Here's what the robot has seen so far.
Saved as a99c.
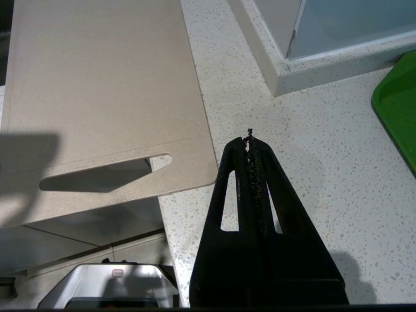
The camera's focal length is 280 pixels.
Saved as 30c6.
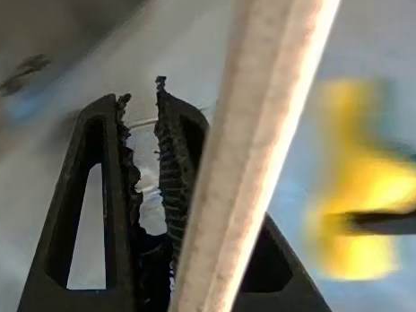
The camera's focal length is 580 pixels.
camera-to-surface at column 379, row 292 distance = 586 millimeters
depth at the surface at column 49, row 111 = 490 millimeters
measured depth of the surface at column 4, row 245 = 534 millimeters
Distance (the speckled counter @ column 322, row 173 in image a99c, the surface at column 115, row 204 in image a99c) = 226 millimeters
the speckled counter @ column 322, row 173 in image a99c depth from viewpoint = 299 millimeters
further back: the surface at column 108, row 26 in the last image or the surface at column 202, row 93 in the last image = the surface at column 202, row 93 in the last image
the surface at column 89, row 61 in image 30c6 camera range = 514 millimeters
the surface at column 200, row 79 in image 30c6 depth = 639 millimeters
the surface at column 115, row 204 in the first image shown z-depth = 299 millimeters
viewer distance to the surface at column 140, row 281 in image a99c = 829 millimeters
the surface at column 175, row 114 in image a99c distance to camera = 343 millimeters
